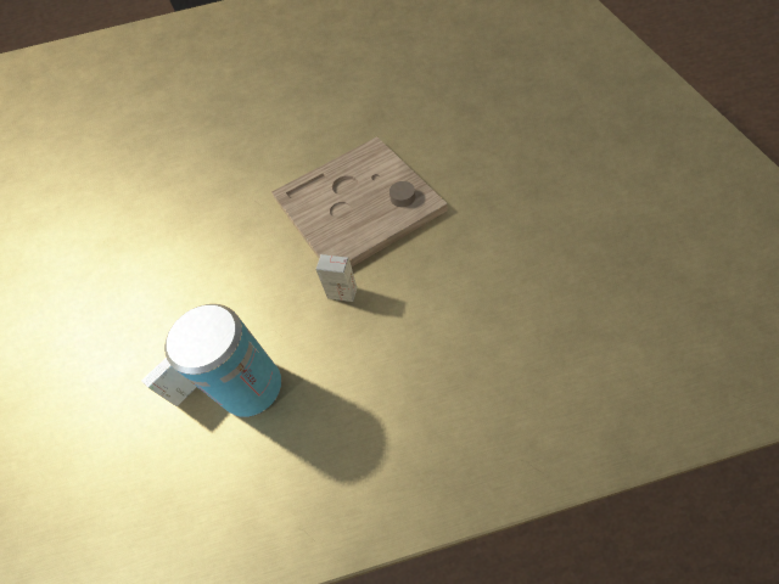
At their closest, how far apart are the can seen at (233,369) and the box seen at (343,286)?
9.5 centimeters
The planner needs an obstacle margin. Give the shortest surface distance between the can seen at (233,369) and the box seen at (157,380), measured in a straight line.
2.3 centimeters
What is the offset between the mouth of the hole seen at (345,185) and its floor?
0.6 centimeters
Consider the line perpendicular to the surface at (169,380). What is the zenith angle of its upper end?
90°
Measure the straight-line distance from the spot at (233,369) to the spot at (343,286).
16.0 centimeters
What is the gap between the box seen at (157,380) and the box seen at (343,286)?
16.1 centimeters
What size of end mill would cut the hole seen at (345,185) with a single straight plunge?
3.6 centimeters
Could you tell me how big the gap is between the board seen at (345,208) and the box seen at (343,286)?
0.9 centimeters
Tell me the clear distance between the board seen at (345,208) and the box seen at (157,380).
18.3 centimeters
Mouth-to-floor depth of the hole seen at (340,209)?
0.3 centimeters
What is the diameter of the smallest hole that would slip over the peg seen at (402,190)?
3.3 centimeters
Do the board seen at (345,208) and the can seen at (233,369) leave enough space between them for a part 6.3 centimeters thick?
yes
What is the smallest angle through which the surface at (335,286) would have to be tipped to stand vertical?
0°
